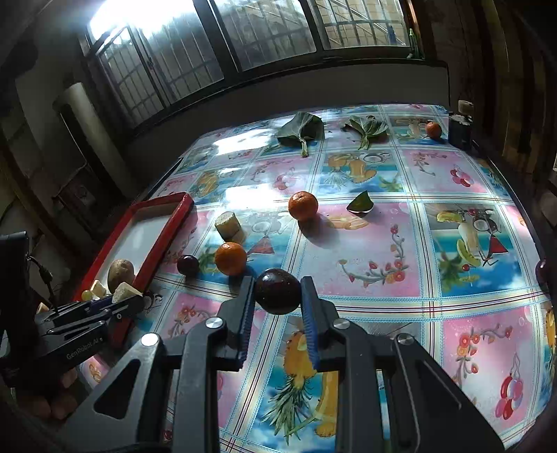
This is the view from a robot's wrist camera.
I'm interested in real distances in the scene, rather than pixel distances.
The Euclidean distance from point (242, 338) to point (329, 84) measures 127.5 centimeters.
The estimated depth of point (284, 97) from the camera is 108.5 centimeters.
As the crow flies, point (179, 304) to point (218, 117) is 135.2 centimeters.
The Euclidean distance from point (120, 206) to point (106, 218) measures 16.1 centimeters.
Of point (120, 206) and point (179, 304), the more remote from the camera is point (120, 206).
